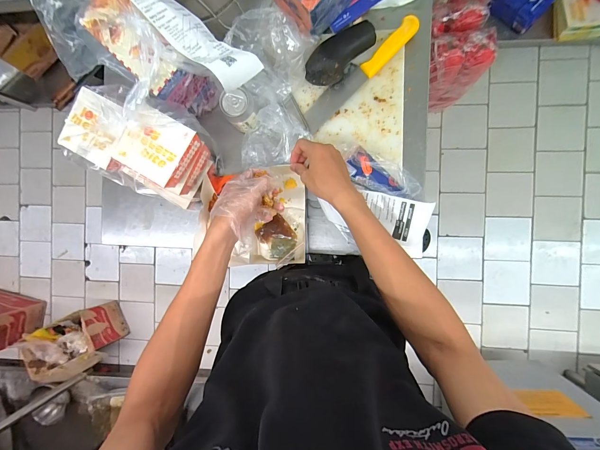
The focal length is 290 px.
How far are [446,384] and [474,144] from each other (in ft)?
4.61

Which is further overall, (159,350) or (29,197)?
(29,197)

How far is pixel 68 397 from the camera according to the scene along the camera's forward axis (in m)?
1.44

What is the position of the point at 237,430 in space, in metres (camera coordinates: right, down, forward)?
(-0.050, 0.165, 0.234)

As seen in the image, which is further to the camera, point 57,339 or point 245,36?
point 57,339

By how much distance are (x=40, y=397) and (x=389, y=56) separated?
195.6 cm

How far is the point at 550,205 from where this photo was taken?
137.1cm

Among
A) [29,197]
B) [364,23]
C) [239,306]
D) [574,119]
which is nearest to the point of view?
[239,306]

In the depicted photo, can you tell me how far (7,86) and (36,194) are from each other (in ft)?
1.87

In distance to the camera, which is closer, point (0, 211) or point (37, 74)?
point (37, 74)

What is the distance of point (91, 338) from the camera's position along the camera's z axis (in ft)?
4.55

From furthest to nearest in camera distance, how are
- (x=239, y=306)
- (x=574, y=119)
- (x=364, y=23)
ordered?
(x=574, y=119), (x=364, y=23), (x=239, y=306)

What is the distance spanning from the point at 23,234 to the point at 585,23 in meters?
2.96

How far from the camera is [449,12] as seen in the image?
38.21 inches

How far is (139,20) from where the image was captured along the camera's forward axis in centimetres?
42.9

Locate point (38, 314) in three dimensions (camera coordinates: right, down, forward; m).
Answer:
(-1.487, 0.507, 1.653)

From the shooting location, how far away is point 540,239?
4.492 ft

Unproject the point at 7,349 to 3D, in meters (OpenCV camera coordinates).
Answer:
(-1.502, 0.641, 1.494)

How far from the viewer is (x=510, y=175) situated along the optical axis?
139.7 cm

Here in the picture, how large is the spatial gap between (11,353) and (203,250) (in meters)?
1.83

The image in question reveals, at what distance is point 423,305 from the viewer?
37.9cm

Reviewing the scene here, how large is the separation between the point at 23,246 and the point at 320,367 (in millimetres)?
2156

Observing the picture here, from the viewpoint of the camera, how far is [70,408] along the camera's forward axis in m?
1.44
